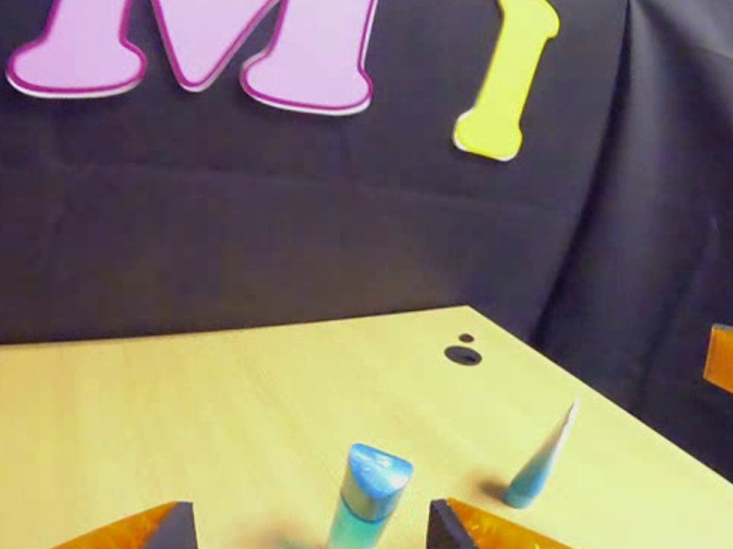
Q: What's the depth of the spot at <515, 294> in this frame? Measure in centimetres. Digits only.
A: 86.5
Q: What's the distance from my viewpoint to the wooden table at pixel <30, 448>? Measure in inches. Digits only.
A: 12.8
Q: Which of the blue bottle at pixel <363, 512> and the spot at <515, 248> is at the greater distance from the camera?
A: spot at <515, 248>
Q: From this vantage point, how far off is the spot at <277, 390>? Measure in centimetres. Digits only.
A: 50.8
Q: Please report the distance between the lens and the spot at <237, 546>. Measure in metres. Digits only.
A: 0.298
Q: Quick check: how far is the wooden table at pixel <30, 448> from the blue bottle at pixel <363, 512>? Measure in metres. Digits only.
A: 0.307
